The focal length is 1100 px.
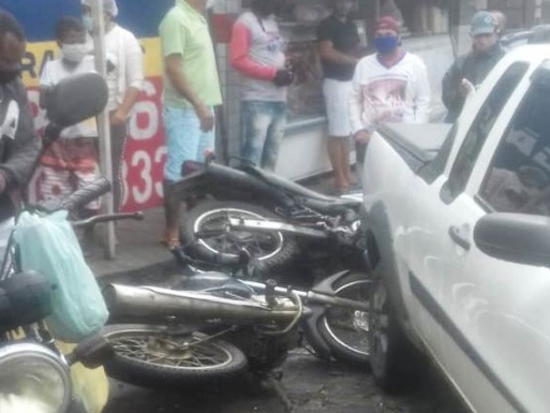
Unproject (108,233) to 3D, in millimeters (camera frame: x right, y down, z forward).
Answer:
(-1130, 182, 7477)

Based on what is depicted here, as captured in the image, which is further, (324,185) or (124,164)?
(324,185)

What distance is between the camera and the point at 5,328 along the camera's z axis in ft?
7.89

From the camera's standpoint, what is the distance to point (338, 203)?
22.3ft

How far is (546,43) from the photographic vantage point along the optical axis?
448 centimetres

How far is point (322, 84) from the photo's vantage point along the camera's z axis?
10963mm

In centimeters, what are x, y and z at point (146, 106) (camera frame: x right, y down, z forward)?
(-101, -79, 867)

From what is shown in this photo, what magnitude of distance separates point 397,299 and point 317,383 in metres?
0.84

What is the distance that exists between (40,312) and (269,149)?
7.02 meters

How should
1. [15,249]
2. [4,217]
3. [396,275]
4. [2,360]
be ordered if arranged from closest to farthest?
1. [2,360]
2. [15,249]
3. [4,217]
4. [396,275]

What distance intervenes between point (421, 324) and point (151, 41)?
4716 mm

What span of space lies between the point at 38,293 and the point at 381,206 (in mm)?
3266

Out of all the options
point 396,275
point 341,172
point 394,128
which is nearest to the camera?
point 396,275

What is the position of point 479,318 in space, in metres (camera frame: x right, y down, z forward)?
(0.69, 0.37, 3.69)

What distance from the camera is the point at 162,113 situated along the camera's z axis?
8.62 meters

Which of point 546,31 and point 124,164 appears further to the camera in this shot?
point 124,164

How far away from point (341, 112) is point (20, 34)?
7043mm

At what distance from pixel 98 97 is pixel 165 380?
2216 mm

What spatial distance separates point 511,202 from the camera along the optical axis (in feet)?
12.9

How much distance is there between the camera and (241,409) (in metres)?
5.28

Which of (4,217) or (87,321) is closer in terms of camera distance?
(87,321)

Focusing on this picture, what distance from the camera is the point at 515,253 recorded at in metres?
3.09

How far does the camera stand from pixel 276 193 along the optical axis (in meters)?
7.05
